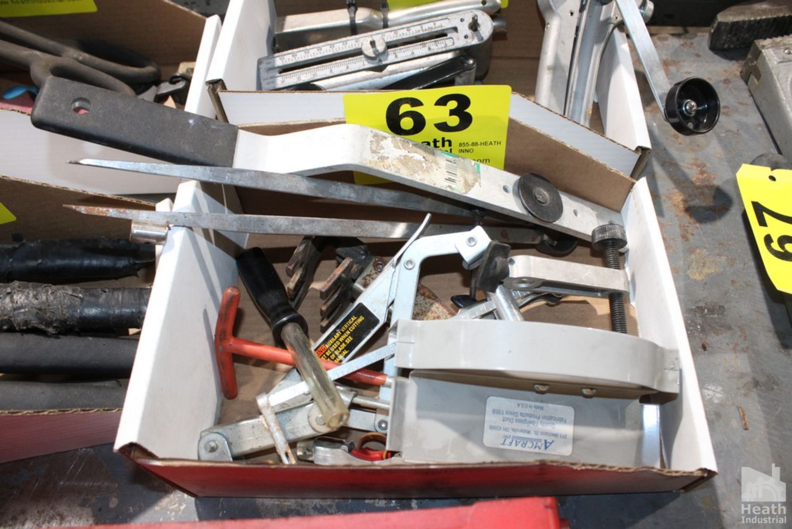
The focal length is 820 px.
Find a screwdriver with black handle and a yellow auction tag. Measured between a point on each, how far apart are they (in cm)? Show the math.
Screwdriver with black handle: pixel (291, 332), depth ≈ 55.2 cm
Yellow auction tag: pixel (439, 119), depth ≈ 57.0 cm
Difference across the image ≈ 17.7 cm
Depth difference = 57.0 - 55.2 = 1.8 cm
Total distance = √(difference across the image² + depth difference²) = √(17.7² + 1.8²) = 17.8 cm
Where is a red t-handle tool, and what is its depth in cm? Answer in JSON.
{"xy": [259, 349], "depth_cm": 55.7}
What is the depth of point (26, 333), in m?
0.55
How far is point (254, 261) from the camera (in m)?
0.59
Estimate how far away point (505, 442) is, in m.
0.48
